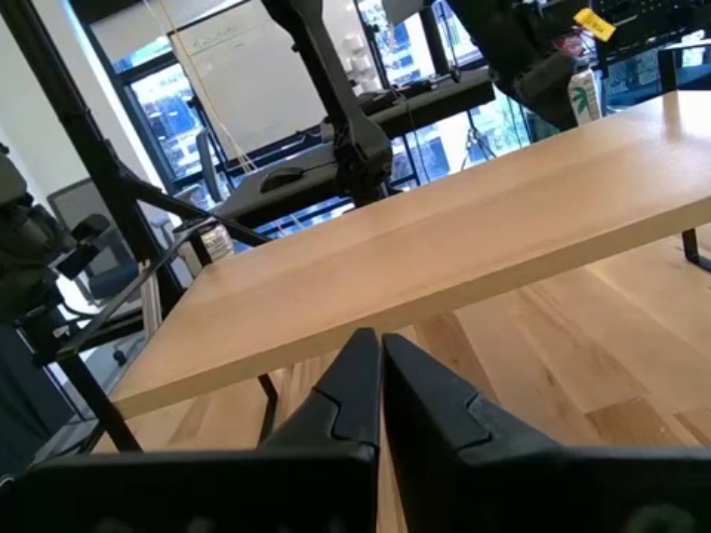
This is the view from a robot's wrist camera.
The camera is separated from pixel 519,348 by 0.399 m.
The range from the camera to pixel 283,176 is 1.423 m.
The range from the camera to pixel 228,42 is 3.447 m.
